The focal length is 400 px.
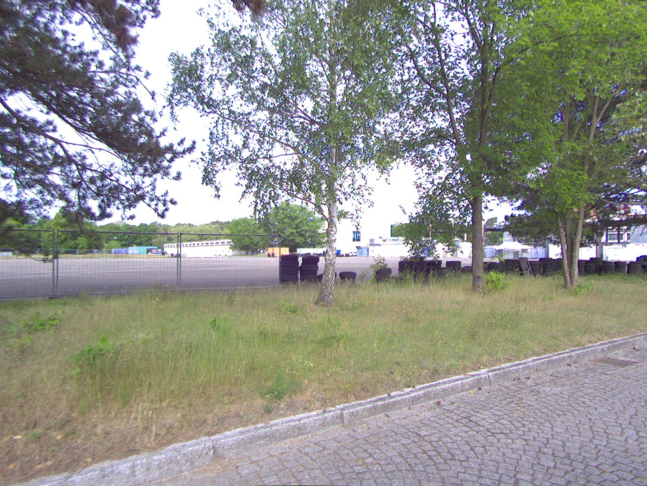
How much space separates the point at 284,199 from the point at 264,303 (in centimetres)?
233

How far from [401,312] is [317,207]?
3.04 m

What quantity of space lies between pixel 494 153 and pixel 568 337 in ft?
17.3

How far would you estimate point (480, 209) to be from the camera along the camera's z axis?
12.5 metres

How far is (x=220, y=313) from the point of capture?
7721 millimetres

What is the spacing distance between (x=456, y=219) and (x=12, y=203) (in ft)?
40.5

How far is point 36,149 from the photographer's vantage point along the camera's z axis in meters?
8.17

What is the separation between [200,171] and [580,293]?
9411 millimetres

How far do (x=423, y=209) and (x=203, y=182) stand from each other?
7.79 meters

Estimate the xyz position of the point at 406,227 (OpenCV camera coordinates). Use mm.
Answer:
(3092, -554, 15183)

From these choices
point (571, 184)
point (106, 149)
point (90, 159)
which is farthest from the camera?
point (571, 184)

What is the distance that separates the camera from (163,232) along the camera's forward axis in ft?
42.0

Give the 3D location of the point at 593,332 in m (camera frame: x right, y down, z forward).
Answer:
(4.68, 1.49, 7.21)

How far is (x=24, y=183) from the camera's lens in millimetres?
8714

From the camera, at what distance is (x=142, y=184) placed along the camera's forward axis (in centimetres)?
976

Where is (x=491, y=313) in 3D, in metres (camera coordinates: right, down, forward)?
(3.22, 1.30, 7.82)

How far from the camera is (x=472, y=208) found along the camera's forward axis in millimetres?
11428

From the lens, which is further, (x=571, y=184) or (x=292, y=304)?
(x=571, y=184)

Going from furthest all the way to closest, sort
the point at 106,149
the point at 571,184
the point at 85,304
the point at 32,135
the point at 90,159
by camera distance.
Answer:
the point at 571,184 → the point at 106,149 → the point at 90,159 → the point at 32,135 → the point at 85,304

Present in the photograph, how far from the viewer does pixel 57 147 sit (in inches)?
330

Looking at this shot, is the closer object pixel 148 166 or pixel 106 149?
pixel 148 166

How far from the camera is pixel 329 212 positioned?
9.32 m
